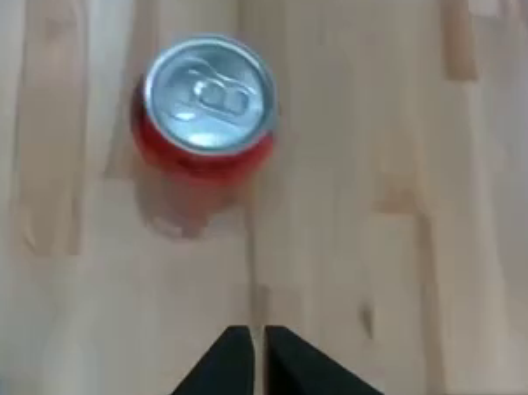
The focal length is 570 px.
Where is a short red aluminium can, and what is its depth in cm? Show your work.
Pixel: (203, 103)
Opposite edges: (135, 136), (273, 136)
Size in pixels = 273 - 135 = 138 px
Actual size ≈ 5.7 cm
Distance = focal length × actual size / size in pixels = 570 × 5.7 / 138 = 23.5 cm
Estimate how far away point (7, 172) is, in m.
0.338
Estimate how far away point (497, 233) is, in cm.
36.7
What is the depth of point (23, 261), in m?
0.329
